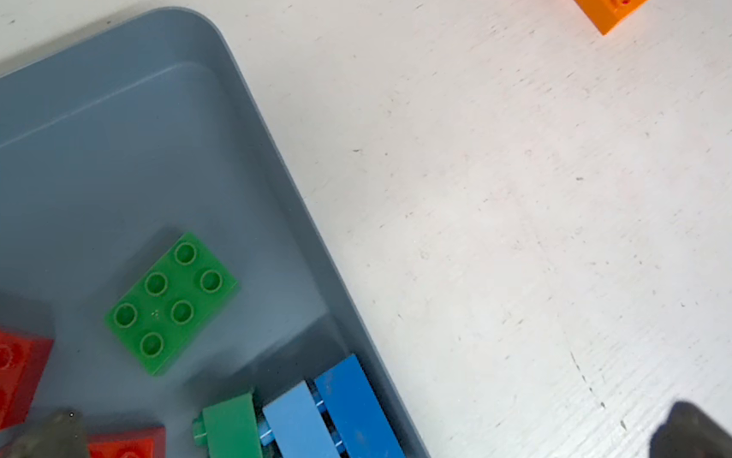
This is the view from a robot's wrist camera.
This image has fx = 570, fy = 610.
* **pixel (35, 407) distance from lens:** 27 cm
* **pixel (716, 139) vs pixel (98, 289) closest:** pixel (98, 289)
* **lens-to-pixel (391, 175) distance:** 30 cm
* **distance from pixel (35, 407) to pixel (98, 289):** 5 cm
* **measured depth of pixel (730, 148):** 32 cm
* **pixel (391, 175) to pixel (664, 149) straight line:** 16 cm
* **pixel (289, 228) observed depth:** 29 cm
